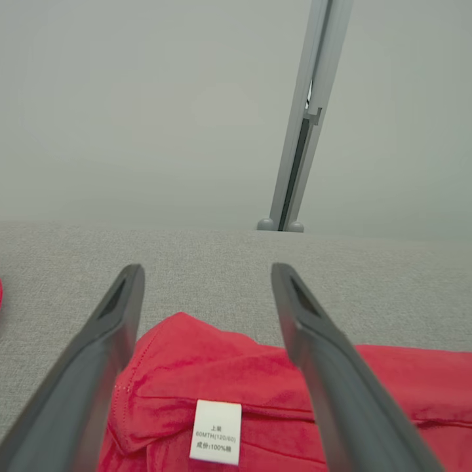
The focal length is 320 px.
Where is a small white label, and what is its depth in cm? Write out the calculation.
Position in the image: (217, 428)
Opposite edges: (193, 428), (239, 434)
Size in the image = sqrt((239 - 193)**2 + (434 - 428)**2) = 46 px
True size ~ 2.5 cm
Distance from the camera = focal length * true size / size in the image = 320 * 2.5 / 46 = 17.4 cm
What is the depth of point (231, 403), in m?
0.185
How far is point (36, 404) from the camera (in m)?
0.060
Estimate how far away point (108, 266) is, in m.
0.343
